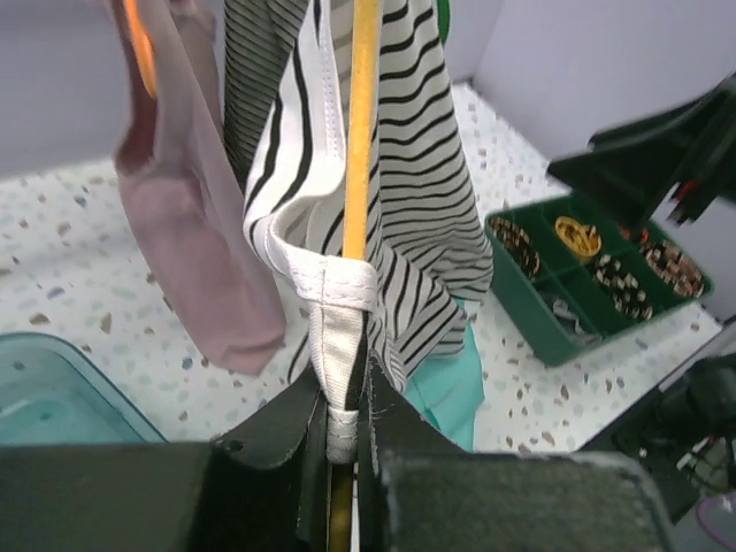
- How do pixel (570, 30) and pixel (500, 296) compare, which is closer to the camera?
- Pixel (500, 296).
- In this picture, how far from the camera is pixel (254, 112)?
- 54.9 centimetres.
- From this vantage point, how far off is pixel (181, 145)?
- 38.1 centimetres.
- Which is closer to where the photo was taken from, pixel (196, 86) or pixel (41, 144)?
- Pixel (196, 86).
